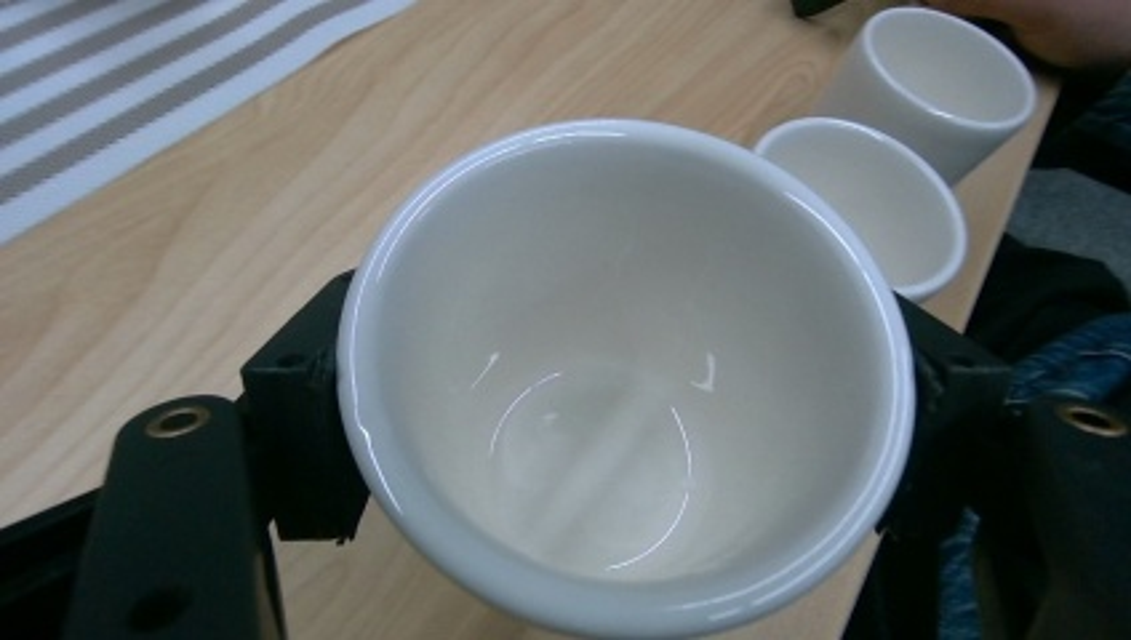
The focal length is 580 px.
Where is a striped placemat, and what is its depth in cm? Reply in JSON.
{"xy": [124, 73], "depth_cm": 23.1}
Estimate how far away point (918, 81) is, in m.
0.216
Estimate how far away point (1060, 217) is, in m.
1.241
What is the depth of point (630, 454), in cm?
10.5
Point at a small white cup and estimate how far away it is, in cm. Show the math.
Position in the image: (870, 177)
Edge pixels: (802, 120), (957, 271)
Apparent size = sqrt((957 - 802)**2 + (271 - 120)**2) = 216 px
Real size ~ 6.0 cm
Depth = focal length * real size / apparent size = 580 * 6.0 / 216 = 16.1 cm
